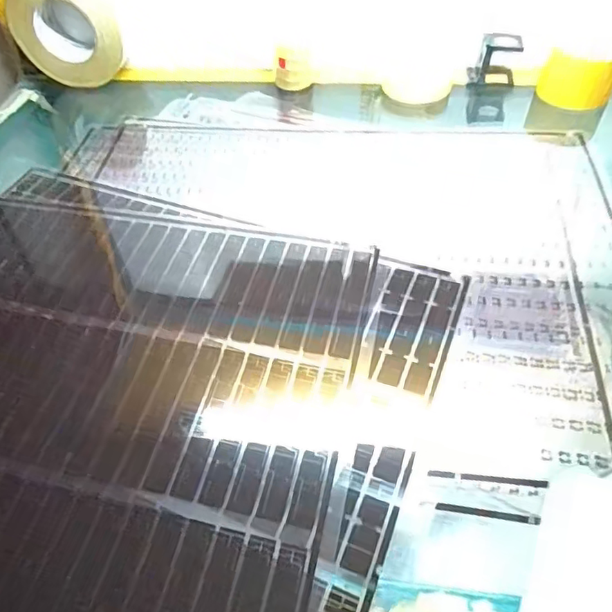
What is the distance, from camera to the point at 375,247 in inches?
18.83

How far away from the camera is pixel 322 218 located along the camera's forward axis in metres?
0.518

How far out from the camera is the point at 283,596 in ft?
0.969

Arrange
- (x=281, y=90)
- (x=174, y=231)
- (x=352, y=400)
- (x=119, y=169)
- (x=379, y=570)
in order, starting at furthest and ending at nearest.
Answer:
(x=281, y=90)
(x=119, y=169)
(x=174, y=231)
(x=352, y=400)
(x=379, y=570)

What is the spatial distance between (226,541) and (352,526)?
7.7cm

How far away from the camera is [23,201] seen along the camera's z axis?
1.764 feet

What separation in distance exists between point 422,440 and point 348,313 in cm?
12.0

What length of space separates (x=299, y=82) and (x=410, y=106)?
14.5cm

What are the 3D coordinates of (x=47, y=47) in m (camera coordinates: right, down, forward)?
(-0.331, -0.331, 0.674)

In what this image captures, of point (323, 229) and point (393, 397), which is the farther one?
point (323, 229)

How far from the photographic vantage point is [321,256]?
47.3 centimetres

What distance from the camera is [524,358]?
0.396 meters

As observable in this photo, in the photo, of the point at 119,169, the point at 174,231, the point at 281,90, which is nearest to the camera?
the point at 174,231

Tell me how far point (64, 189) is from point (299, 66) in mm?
317

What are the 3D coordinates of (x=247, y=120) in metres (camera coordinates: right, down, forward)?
(-0.072, -0.228, 0.658)

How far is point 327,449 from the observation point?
35.0 cm

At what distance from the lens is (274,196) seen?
21.44 inches

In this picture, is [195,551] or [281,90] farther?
[281,90]

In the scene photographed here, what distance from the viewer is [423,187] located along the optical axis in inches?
22.42

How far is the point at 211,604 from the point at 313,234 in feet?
1.043

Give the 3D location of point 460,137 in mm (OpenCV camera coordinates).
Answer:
(176, -192, 622)

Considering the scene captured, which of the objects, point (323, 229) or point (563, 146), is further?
point (563, 146)

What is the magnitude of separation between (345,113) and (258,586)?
2.067 feet
